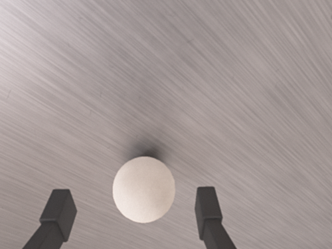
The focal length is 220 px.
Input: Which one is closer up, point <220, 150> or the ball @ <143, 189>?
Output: The ball @ <143, 189>.
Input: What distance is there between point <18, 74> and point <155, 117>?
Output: 8.5 cm.
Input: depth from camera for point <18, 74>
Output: 12.4 cm.
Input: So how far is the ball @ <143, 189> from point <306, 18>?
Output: 12.7 cm.
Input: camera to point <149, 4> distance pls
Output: 10.6 cm.
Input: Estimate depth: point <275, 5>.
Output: 10.9 cm.
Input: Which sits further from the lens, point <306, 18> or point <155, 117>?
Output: Point <155, 117>.
